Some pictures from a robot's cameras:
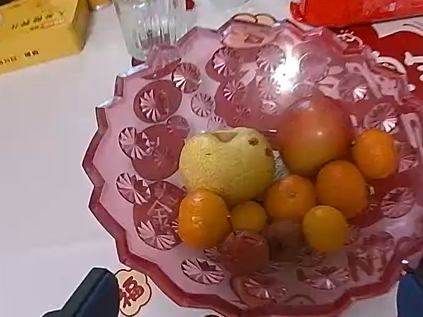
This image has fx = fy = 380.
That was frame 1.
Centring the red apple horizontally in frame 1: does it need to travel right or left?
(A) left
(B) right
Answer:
(A) left
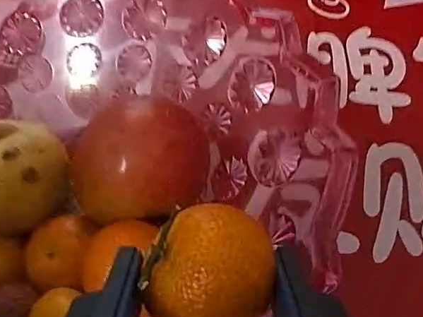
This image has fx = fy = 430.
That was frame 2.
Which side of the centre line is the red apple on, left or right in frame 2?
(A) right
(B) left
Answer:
(B) left
